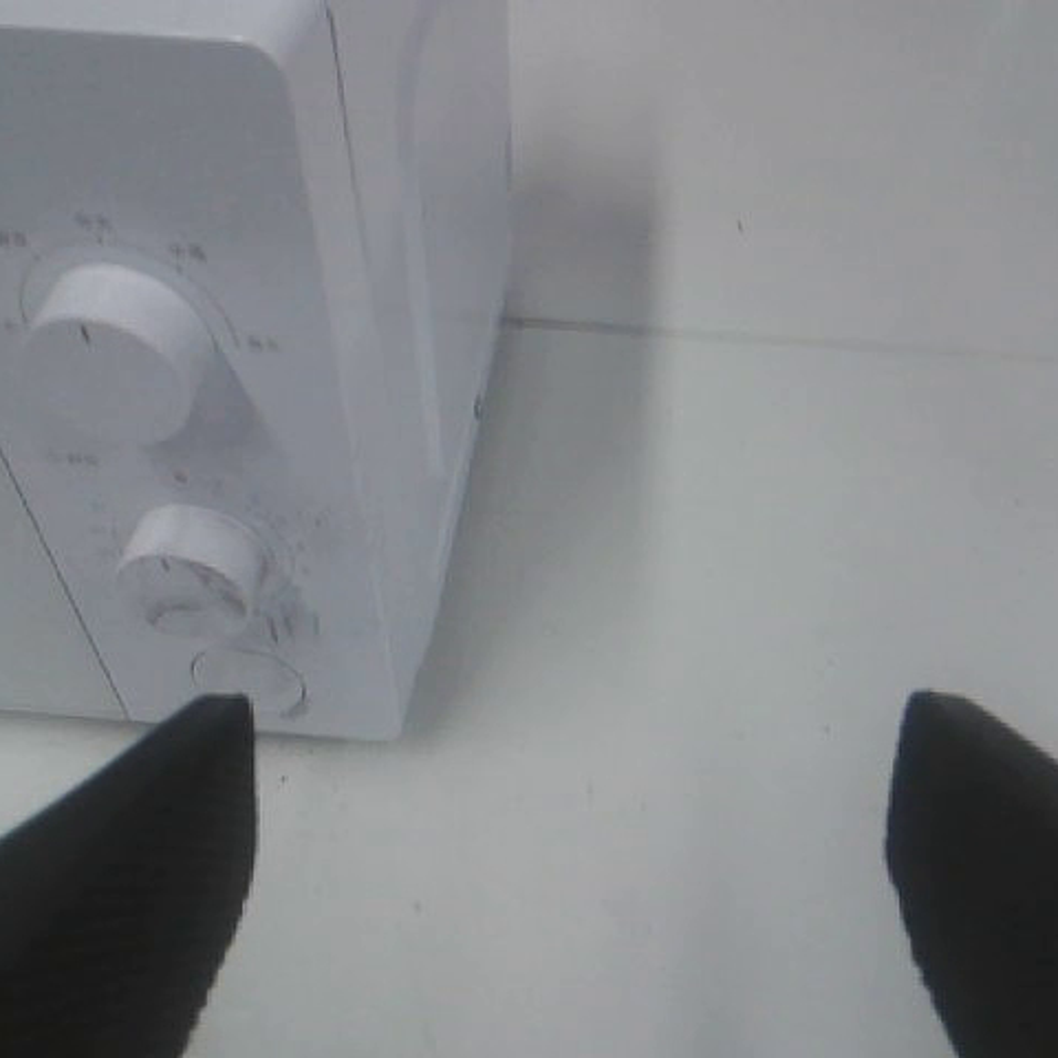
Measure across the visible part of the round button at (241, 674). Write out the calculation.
Real size ≈ 3.5 cm
Opposite edges: (197, 658), (302, 697)
Size in the image = √((302 - 197)² + (697 - 658)²) = 112 px
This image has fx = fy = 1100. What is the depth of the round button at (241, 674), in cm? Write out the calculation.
Depth = focal length · real size / size in the image = 1100 · 3.5 / 112 = 34.4 cm
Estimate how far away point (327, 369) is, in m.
0.256
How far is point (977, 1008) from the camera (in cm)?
10.1
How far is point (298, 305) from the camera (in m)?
0.244
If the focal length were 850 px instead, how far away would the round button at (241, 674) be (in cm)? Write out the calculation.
Depth = focal length · real size / size in the image = 850 · 3.5 / 112 = 26.6 cm
